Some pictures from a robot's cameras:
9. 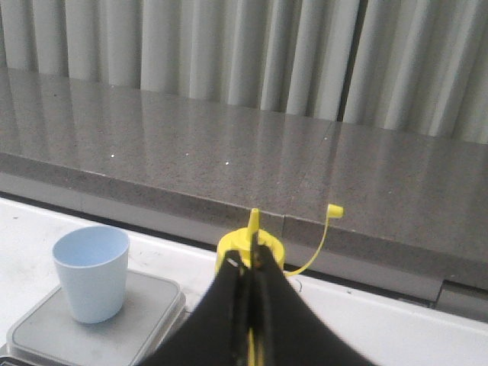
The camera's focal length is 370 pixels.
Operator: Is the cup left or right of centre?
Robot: Left.
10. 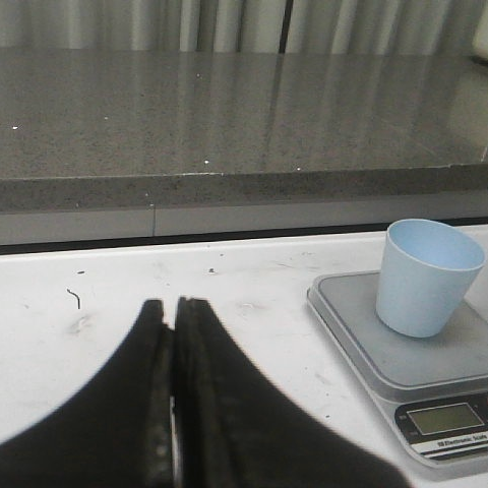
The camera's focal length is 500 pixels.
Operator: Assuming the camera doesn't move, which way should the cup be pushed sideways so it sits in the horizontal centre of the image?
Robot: Left.
